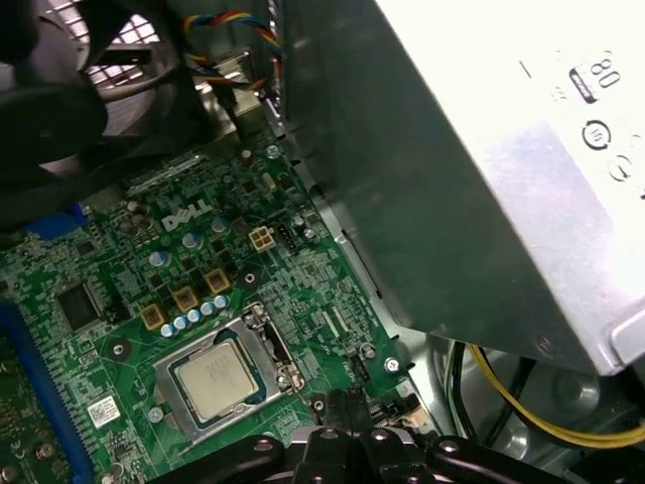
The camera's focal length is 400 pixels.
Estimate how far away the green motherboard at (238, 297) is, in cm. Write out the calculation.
Physical size ≈ 15.9 cm
Endpoints: (59, 392), (337, 245)
Size in pixels = √((337 − 59)² + (392 − 245)²) = 314 px
Depth = focal length × physical size / size in pixels = 400 × 15.9 / 314 = 20.3 cm
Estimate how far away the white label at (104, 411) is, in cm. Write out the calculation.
Physical size ≈ 1.3 cm
Endpoints: (92, 418), (116, 406)
Size in pixels = √((116 − 92)² + (418 − 406)²) = 27 px
Depth = focal length × physical size / size in pixels = 400 × 1.3 / 27 = 19.3 cm
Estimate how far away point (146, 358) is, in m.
0.20
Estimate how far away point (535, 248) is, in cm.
7.7
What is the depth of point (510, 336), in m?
0.10
